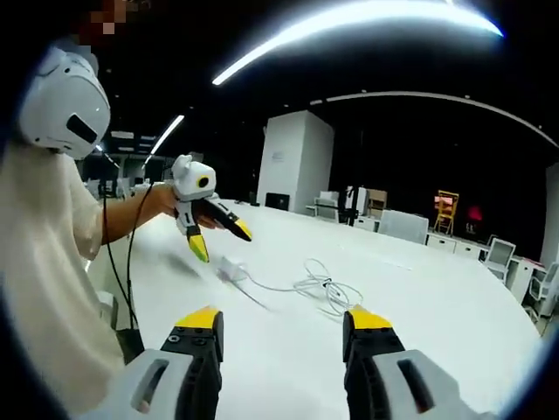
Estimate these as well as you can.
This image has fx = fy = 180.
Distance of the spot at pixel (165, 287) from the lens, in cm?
That's 22.2 cm.
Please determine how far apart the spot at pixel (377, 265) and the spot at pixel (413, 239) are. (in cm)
Around 115.6 cm, point to point.
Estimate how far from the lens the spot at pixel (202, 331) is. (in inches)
That's 3.0 in.
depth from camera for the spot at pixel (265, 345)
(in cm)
I'd estimate 16.1 cm.
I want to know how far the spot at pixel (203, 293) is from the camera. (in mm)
It's roughly 235 mm from the lens.
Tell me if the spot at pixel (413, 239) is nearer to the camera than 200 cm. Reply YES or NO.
YES
